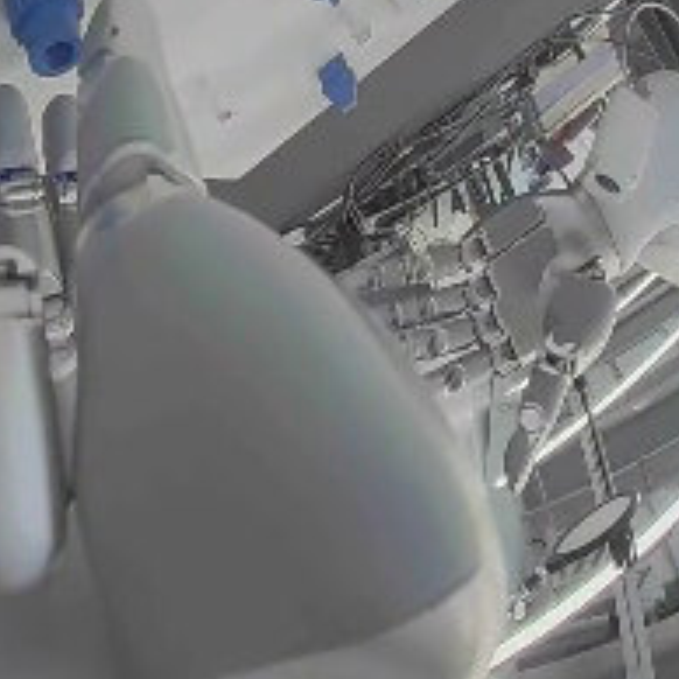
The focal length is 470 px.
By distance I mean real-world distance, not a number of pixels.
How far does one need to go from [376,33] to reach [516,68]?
460 millimetres

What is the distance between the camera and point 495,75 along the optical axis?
1.935 feet

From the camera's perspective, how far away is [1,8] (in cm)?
8.9

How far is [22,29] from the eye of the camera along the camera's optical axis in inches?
3.45

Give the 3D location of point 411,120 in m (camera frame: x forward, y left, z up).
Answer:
(0.539, -0.092, 0.201)

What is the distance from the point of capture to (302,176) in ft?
1.538

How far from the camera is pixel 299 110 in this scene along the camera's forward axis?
0.293 m

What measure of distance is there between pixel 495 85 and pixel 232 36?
538mm

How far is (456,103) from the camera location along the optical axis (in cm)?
59.5

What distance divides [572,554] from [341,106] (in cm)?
82.6

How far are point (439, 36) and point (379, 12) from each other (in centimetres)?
11.7

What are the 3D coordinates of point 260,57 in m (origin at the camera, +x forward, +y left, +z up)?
(0.204, 0.034, 0.106)

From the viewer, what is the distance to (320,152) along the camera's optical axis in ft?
1.402

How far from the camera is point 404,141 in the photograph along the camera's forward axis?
0.611 metres

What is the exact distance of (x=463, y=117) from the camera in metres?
0.625

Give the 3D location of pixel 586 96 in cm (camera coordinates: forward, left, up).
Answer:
(85.3, -51.4, 35.0)

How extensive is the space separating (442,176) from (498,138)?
0.347ft
